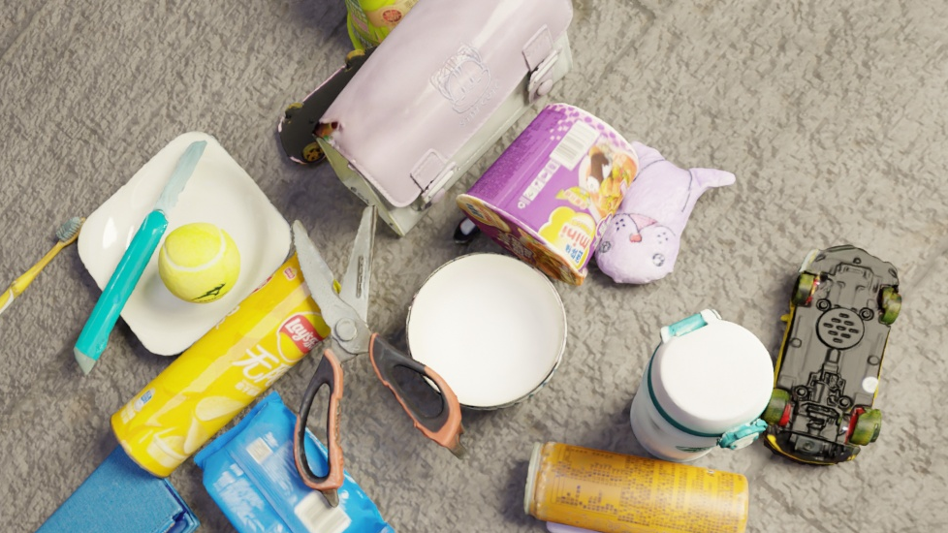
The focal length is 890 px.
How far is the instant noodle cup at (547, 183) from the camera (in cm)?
65.8
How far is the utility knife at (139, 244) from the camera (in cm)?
75.6
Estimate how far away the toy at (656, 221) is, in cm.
66.9
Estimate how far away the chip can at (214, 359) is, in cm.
72.3
